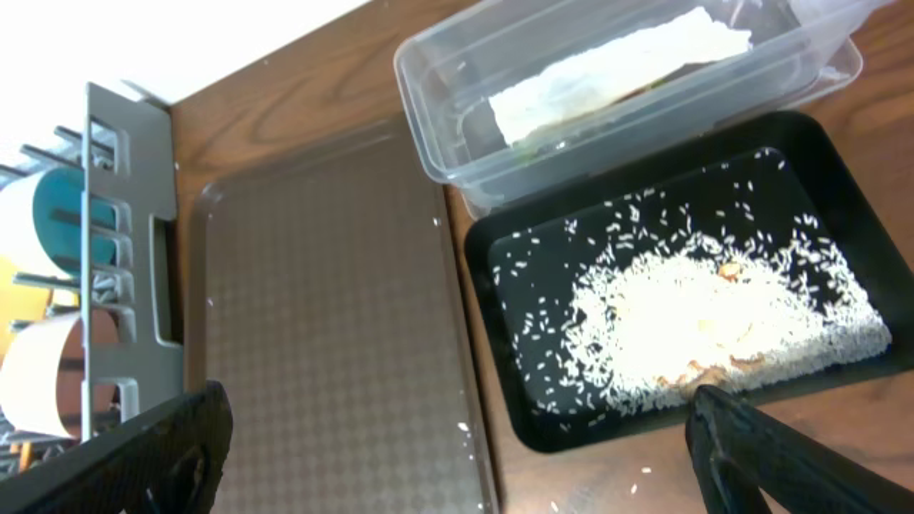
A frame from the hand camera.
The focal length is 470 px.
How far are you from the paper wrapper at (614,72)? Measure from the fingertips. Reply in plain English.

386 millimetres in a straight line.

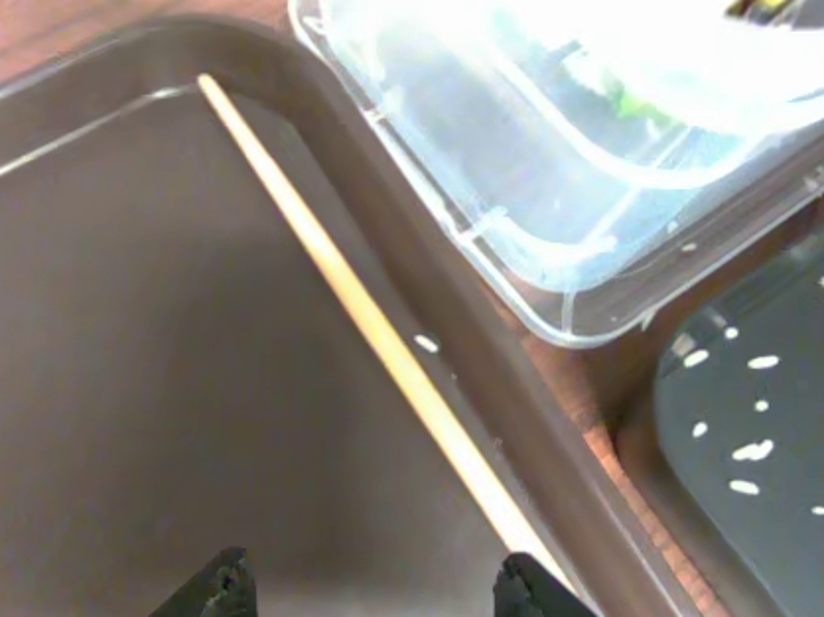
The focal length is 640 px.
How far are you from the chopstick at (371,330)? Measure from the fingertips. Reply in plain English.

81 millimetres in a straight line.

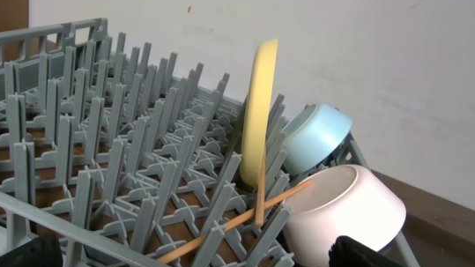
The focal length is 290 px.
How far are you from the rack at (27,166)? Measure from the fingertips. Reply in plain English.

191 millimetres in a straight line.

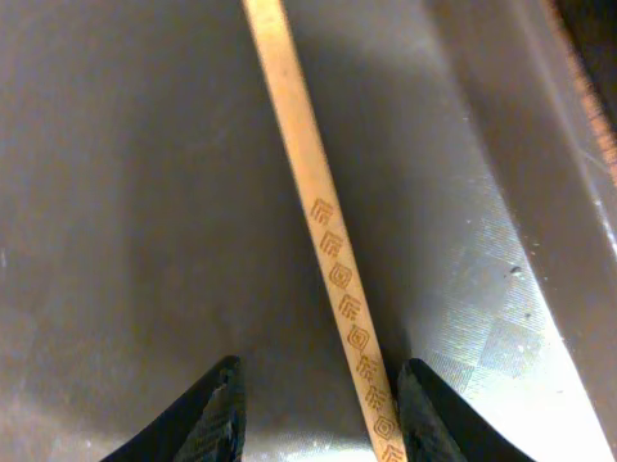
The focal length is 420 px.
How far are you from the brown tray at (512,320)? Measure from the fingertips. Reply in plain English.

44 millimetres in a straight line.

